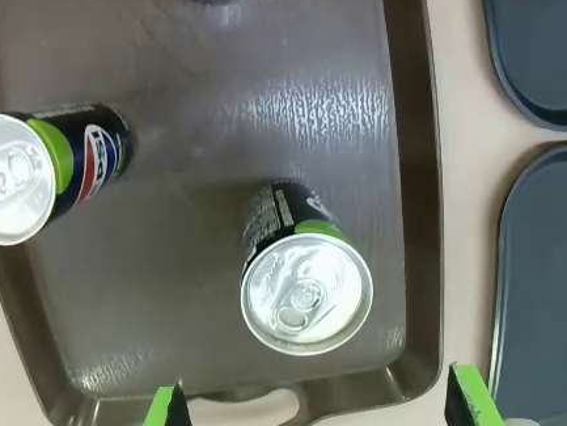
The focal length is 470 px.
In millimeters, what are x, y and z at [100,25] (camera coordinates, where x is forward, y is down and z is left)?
(257, -114, 109)

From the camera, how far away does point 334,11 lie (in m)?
0.265

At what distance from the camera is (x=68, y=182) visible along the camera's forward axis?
17.6 cm

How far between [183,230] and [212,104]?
0.079 m

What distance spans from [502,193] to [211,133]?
0.648 ft

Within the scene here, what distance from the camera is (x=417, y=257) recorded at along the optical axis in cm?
30.4

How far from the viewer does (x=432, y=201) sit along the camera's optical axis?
0.284 metres

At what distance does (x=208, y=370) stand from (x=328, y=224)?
175 millimetres

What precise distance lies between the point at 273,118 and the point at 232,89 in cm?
2.9

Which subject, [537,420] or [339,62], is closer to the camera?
[339,62]

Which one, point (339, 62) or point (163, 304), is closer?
point (339, 62)

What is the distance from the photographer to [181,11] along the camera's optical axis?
0.848 ft

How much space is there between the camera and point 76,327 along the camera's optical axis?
304 millimetres

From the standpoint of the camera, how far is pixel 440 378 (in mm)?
337

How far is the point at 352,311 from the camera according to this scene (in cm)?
18.3

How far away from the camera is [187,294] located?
302 millimetres

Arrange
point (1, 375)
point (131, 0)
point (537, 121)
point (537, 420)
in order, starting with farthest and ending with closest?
point (537, 420) > point (1, 375) > point (537, 121) > point (131, 0)

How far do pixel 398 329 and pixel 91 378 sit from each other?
227mm

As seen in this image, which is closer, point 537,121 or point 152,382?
point 537,121

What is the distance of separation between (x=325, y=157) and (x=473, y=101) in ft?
0.346

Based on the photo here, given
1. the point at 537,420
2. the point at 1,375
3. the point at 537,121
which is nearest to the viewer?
the point at 537,121

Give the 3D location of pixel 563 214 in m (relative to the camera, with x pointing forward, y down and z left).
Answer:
(0.310, -0.002, -0.207)

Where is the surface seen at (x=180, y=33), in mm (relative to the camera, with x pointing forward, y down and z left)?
(262, -106, 60)
